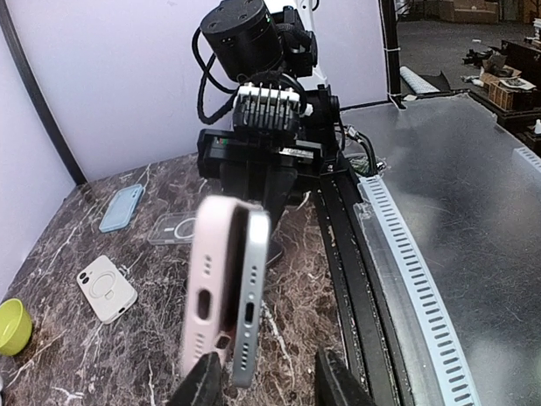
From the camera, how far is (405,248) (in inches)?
15.01

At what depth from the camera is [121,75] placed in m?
0.703

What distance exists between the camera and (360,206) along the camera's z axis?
463 mm

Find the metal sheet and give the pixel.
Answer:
(461,213)

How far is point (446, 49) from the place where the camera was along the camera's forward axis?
3.580 metres

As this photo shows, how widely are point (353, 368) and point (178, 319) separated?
23.4 centimetres

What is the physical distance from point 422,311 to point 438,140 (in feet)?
1.362

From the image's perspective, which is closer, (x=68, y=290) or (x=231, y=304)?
(x=231, y=304)

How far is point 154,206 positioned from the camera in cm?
60.6

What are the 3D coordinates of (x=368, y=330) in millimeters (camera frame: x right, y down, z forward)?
(112, 143, 306)

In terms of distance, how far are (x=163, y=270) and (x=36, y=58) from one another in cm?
78.0

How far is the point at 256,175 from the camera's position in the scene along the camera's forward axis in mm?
221

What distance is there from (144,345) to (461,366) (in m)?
0.384

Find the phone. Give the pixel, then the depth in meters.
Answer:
[251, 292], 0.098 meters

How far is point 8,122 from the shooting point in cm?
58.9

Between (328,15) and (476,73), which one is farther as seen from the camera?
(476,73)

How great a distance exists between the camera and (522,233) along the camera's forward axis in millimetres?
338

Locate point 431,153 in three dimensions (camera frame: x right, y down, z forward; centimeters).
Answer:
(32.2, -9.9, 53.8)

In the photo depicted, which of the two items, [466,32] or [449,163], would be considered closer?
[449,163]
